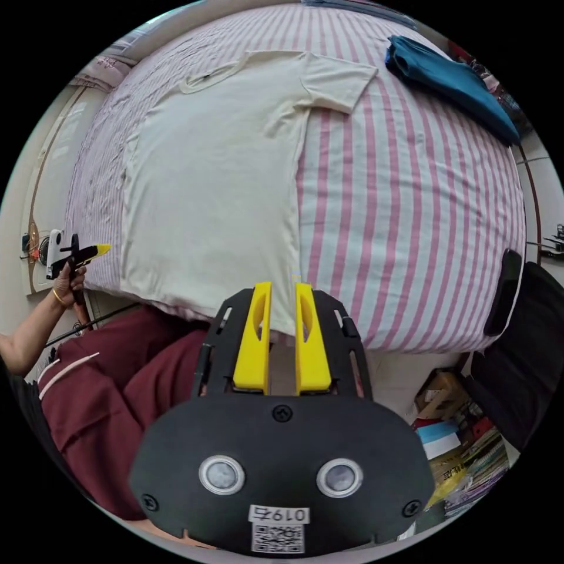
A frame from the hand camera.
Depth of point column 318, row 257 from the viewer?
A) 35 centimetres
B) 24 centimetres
B) 24 centimetres
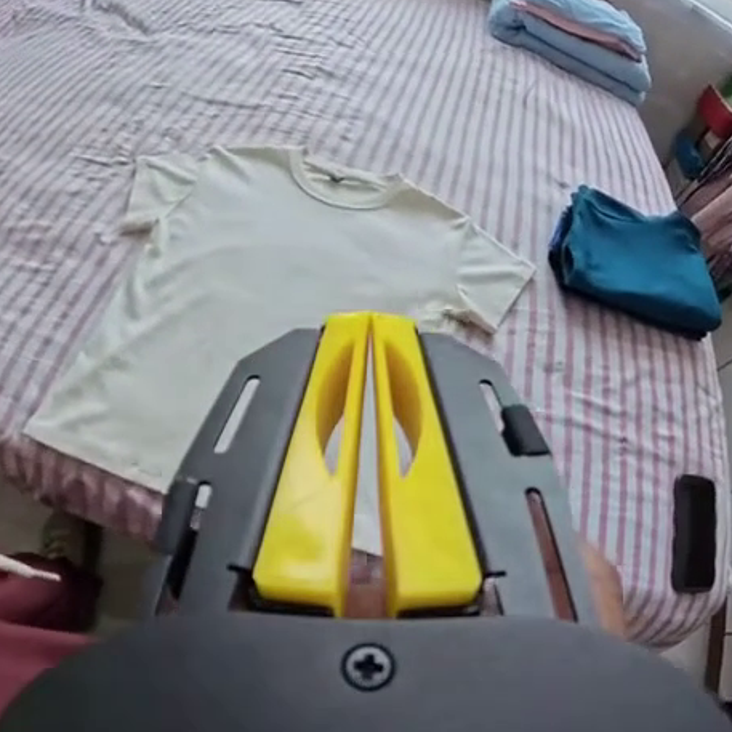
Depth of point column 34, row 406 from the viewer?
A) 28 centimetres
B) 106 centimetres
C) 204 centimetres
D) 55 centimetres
D) 55 centimetres
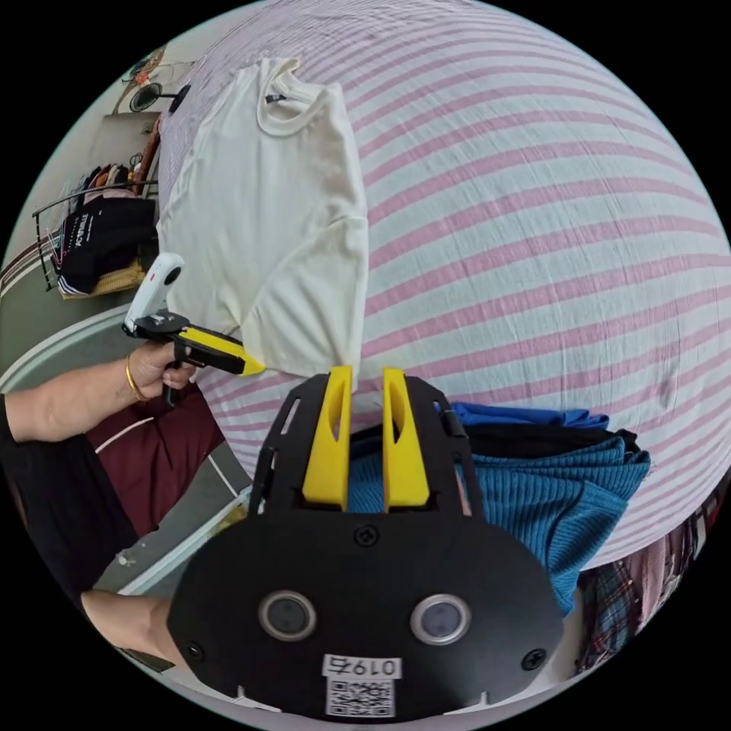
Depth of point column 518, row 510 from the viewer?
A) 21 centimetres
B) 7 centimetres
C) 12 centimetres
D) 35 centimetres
C) 12 centimetres
